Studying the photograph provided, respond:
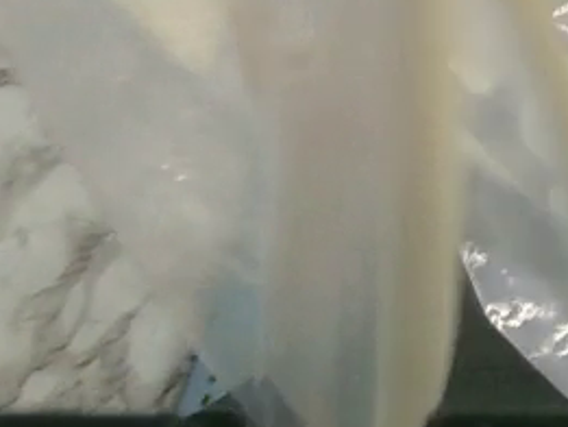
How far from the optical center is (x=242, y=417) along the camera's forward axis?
0.079 m

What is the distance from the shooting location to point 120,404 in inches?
19.02

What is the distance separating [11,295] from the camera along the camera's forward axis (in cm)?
43.9

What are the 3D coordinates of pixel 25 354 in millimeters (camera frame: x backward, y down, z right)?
(-440, 65, -120)

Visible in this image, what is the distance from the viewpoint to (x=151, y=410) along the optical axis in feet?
1.642

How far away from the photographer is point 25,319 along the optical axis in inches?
17.46

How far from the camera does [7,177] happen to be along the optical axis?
45.0 cm

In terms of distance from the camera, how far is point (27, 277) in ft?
1.472

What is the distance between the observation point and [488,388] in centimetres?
8.3

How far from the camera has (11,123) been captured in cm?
45.8
